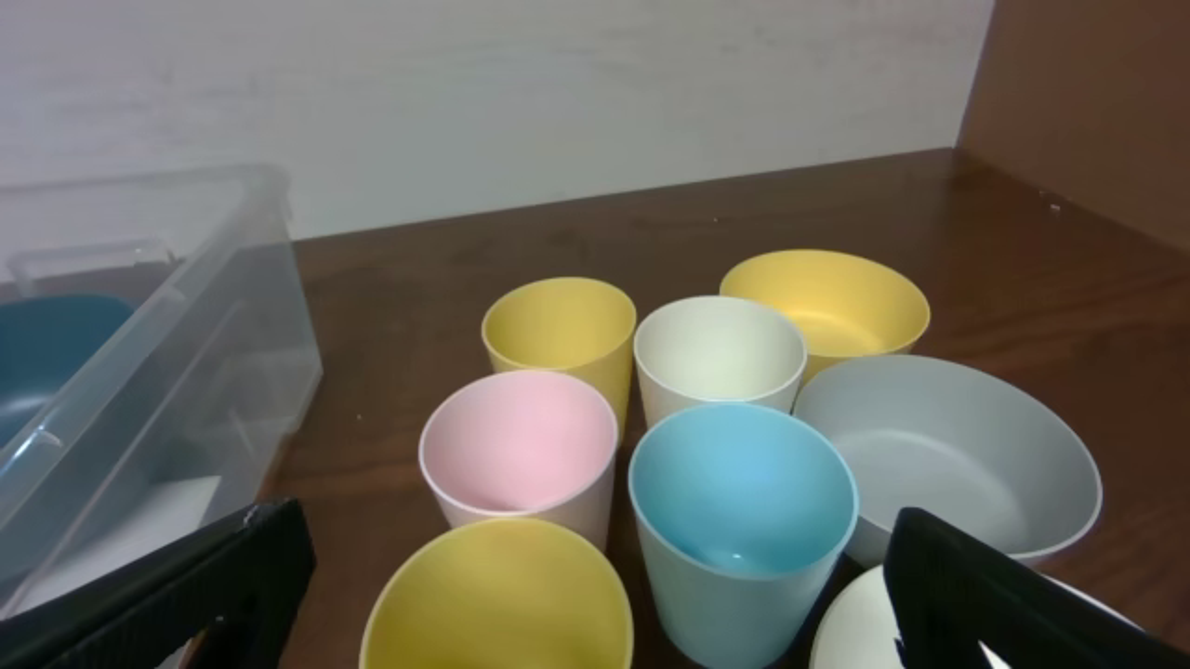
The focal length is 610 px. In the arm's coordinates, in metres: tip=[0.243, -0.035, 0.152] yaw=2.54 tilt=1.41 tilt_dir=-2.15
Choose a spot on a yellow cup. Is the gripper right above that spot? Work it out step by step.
Yellow cup: pixel (558, 335)
Where the gripper would land: below the picture
Offset right in the picture ≈ -0.031 m
Offset up in the picture ≈ 0.219 m
Picture right, in the arm's axes = (cos(yaw), sin(yaw)) = (cos(2.54), sin(2.54)) = (-0.824, 0.566)
Picture up, in the arm's axes = (-sin(yaw), cos(yaw)) = (-0.566, -0.824)
Move = offset right × picture right + offset up × picture up = -0.031 × (-0.824, 0.566) + 0.219 × (-0.566, -0.824) = (-0.098, -0.198) m
Goal = tip + move = (0.243, -0.035) + (-0.098, -0.198) = (0.145, -0.233) m
Distance to move = √((-0.098)² + (-0.198)²) = 0.221 m
Lined up (within 0.02 m)? 0.221 ≥ 0.02, so no
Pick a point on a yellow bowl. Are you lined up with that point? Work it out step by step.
Yellow bowl: pixel (824, 296)
Where the gripper would land: below the picture
Offset right in the picture ≈ 0.143 m
Offset up in the picture ≈ 0.301 m
Picture right, in the arm's axes = (cos(yaw), sin(yaw)) = (cos(2.54), sin(2.54)) = (-0.824, 0.566)
Picture up, in the arm's axes = (-sin(yaw), cos(yaw)) = (-0.566, -0.824)
Move = offset right × picture right + offset up × picture up = 0.143 × (-0.824, 0.566) + 0.301 × (-0.566, -0.824) = (-0.288, -0.167) m
Goal = tip + move = (0.243, -0.035) + (-0.288, -0.167) = (-0.045, -0.202) m
Distance to move = √((-0.288)² + (-0.167)²) = 0.333 m
Lined up (within 0.02 m)? 0.333 ≥ 0.02, so no
